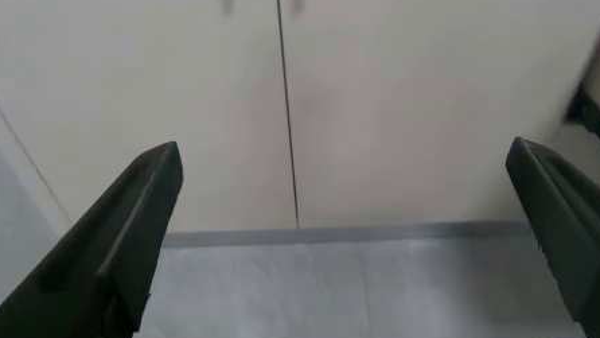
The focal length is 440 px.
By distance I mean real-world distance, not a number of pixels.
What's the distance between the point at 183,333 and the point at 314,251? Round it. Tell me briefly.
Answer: Just about 31 centimeters.
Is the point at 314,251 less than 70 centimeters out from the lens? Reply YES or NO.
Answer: NO
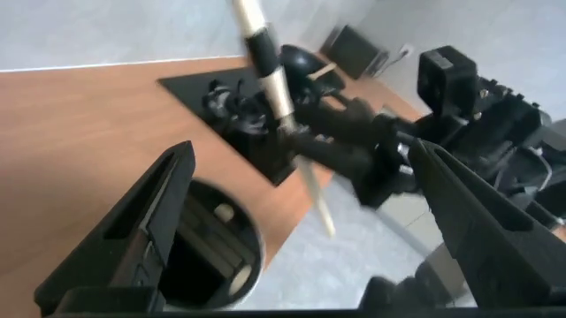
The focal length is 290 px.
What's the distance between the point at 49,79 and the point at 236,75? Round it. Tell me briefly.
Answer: Just about 58 centimeters.
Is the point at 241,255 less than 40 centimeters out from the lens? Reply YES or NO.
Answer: YES
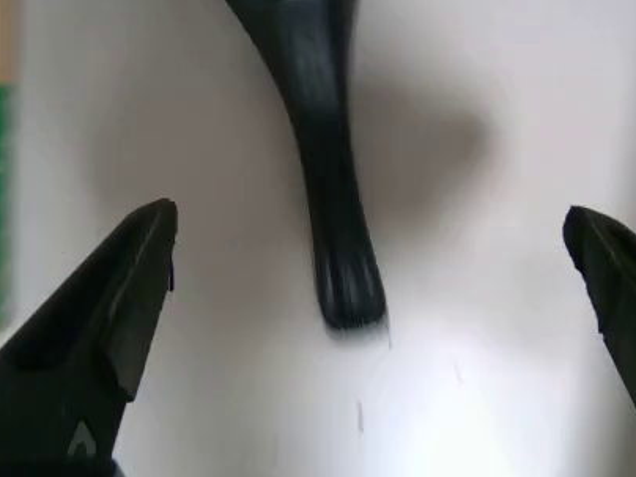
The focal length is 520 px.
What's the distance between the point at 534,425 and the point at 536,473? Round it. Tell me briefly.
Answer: Just about 2 centimeters.
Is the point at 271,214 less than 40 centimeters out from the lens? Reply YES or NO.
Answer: YES
